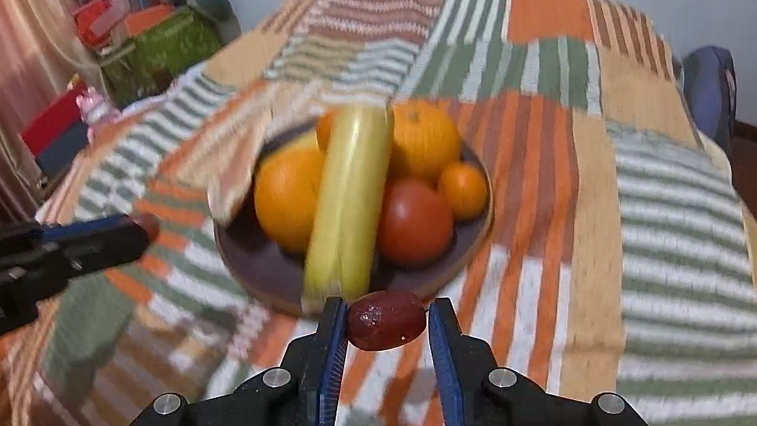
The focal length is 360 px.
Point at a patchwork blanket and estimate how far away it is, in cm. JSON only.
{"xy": [625, 271], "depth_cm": 18.6}
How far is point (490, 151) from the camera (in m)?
0.27
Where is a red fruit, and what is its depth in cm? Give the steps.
Location: (416, 221)
Opposite edges: (409, 267), (424, 183)
Size in the image = √((424 - 409)² + (267 - 183)²) = 85 px
Actual size ≈ 4.8 cm
Depth = focal length × actual size / size in the image = 360 × 4.8 / 85 = 20.3 cm
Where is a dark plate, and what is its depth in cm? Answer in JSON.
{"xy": [272, 277], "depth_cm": 21.2}
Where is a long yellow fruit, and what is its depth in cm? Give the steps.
Location: (337, 266)
Opposite edges: (317, 205), (379, 215)
Size in the image = √((379 - 317)² + (215 - 205)²) = 63 px
Actual size ≈ 3.2 cm
Depth = focal length × actual size / size in the image = 360 × 3.2 / 63 = 18.3 cm
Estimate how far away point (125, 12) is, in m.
1.06
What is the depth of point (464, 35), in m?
0.41
